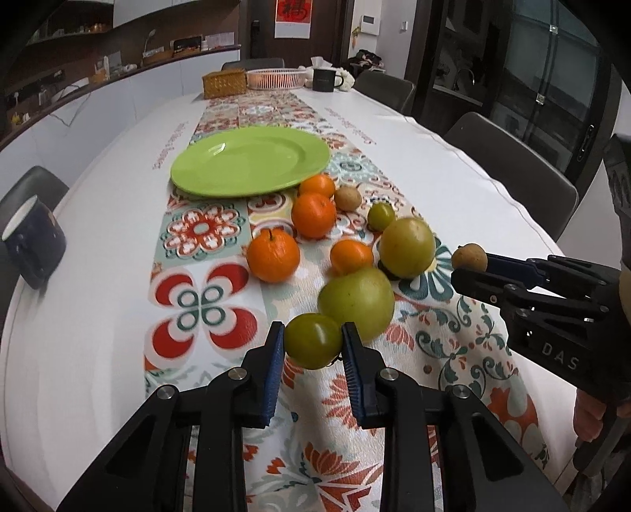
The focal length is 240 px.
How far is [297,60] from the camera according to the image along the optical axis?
167.3 centimetres

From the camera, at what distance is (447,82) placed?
1789mm

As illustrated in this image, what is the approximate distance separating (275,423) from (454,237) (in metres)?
0.26

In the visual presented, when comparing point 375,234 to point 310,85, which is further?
point 310,85

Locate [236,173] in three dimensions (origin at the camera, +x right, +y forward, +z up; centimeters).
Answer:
(-9.8, 28.2, 12.0)

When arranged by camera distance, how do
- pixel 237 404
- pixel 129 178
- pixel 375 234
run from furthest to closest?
pixel 129 178 → pixel 375 234 → pixel 237 404

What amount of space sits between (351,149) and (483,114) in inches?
52.14

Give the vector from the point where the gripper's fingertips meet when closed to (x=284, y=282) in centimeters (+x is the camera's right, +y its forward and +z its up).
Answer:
(-2.2, 5.8, 2.3)

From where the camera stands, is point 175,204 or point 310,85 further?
point 310,85

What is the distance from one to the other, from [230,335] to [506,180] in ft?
1.90

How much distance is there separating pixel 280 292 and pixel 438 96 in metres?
2.26

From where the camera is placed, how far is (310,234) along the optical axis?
0.675 feet

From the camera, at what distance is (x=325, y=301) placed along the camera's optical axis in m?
0.14

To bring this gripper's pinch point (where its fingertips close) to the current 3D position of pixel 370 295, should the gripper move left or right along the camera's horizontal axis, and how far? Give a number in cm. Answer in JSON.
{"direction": "right", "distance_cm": 3.3}

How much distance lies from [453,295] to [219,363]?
0.651ft

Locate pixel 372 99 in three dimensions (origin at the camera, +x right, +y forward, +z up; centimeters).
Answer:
(23.2, 75.1, 65.4)

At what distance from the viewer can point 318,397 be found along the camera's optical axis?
5.34 inches

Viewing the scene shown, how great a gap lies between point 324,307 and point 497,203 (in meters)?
0.39

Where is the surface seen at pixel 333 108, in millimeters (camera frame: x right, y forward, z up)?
(55, 551, 429)

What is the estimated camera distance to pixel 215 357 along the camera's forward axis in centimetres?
14.6

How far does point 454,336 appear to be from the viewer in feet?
0.54

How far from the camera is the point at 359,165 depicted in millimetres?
327

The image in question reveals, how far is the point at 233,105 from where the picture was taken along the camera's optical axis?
22.11 inches

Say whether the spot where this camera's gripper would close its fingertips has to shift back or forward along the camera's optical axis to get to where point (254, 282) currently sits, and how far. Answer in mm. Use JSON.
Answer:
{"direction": "forward", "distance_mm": 57}

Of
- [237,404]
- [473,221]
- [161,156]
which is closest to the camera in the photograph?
[237,404]

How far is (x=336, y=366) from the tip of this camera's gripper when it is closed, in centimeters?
3.9

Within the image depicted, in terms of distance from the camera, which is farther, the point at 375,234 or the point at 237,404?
the point at 375,234
